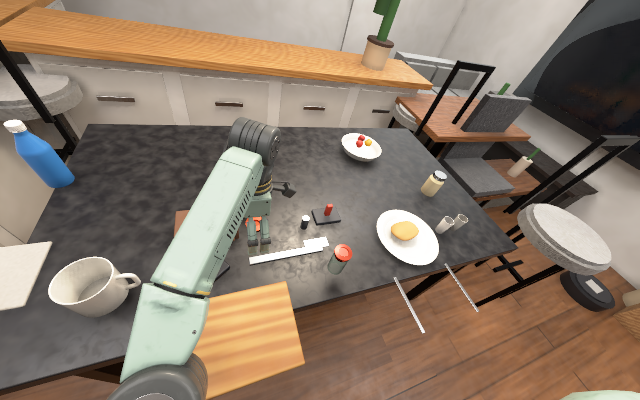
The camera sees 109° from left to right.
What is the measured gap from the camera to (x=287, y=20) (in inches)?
112.33

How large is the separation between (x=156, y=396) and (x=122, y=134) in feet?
3.703

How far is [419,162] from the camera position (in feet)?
4.406

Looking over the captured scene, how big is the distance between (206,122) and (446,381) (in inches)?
88.46

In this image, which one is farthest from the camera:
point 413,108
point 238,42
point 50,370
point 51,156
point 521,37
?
point 521,37

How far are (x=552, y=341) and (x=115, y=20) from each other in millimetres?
3621

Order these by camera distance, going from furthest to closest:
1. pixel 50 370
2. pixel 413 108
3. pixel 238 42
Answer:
pixel 413 108
pixel 238 42
pixel 50 370

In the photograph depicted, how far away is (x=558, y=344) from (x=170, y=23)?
4537 millimetres

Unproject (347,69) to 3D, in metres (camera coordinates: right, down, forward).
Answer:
(0.210, -0.998, 1.773)

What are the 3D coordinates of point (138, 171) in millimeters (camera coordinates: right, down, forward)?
(-688, -108, 879)

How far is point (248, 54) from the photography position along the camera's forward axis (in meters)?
1.553

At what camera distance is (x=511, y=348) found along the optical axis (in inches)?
60.51

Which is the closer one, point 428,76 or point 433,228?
point 433,228

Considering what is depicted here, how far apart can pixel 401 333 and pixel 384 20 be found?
2182 millimetres

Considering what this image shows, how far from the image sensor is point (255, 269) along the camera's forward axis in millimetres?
725

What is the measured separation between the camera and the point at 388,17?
1695 mm

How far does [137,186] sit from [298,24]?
3.027 meters

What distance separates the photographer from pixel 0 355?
0.488 metres

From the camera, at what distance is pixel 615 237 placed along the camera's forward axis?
7.366 ft

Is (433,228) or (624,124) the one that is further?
(624,124)

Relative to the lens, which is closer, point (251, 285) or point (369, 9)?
point (251, 285)

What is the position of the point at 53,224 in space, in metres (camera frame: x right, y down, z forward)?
(-0.789, 0.073, 0.686)

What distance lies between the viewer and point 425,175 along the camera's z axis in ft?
4.158
